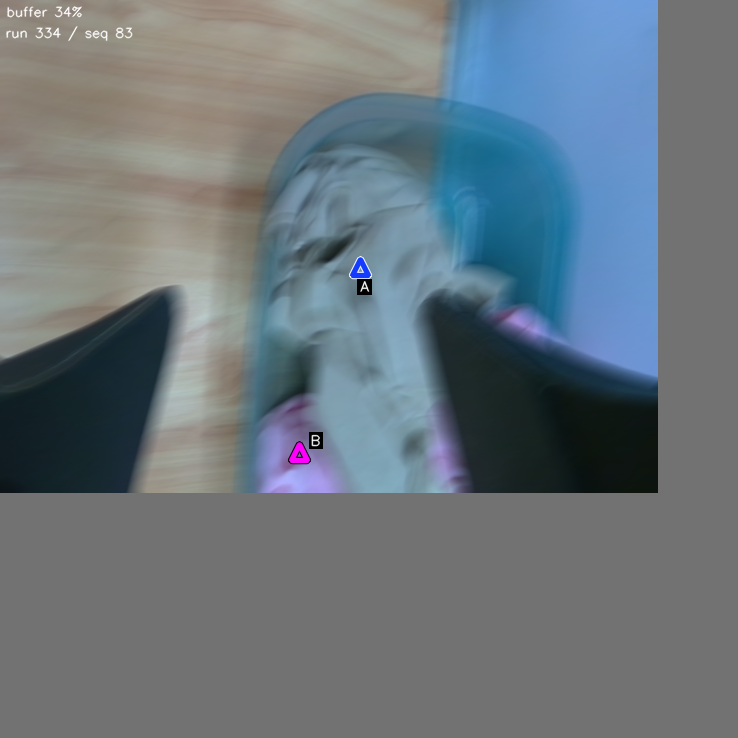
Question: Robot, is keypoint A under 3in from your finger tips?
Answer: no

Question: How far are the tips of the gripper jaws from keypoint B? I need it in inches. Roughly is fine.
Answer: About 8in straight-line.

